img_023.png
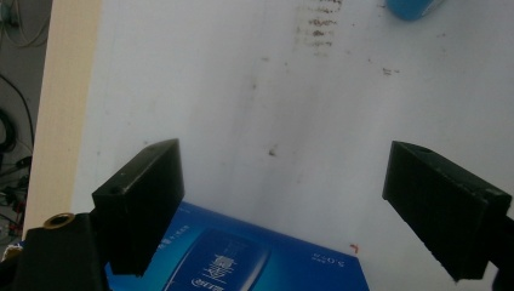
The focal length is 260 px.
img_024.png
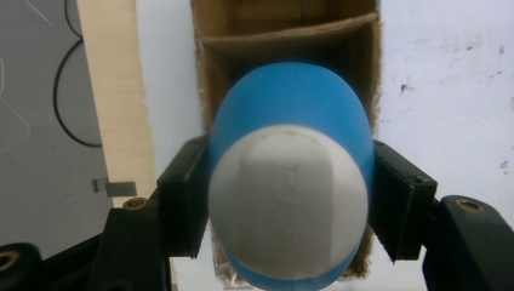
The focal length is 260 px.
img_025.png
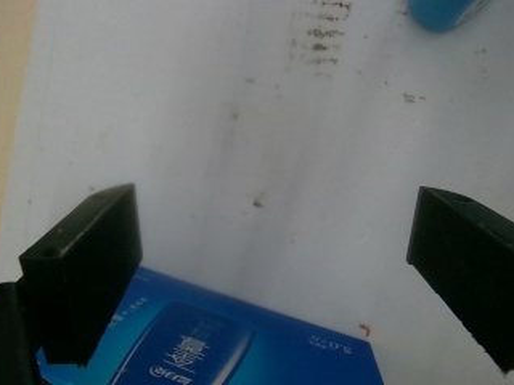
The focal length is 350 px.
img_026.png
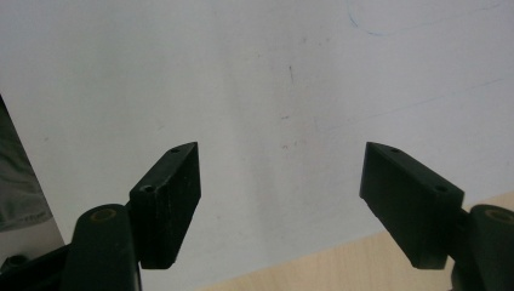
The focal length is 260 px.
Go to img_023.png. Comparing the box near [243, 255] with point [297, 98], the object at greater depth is point [297, 98].
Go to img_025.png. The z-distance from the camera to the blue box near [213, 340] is 22.4 cm.
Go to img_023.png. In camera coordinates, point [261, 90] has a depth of 28.8 cm.
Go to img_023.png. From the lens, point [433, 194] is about 7.9 cm away.
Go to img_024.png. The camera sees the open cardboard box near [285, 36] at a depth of 14.2 cm.
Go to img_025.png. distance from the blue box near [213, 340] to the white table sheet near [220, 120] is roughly 17.1 cm
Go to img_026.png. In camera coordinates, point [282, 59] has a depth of 23.4 cm.
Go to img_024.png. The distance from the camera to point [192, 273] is 36.2 cm.
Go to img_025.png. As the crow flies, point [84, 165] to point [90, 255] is 27.3 cm.
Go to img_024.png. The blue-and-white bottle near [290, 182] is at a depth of 6.7 cm.
